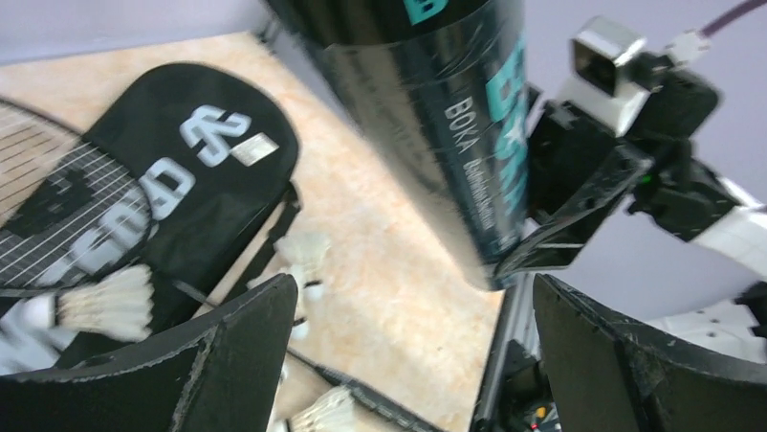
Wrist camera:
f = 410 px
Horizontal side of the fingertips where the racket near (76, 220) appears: left
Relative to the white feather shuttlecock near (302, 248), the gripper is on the right.
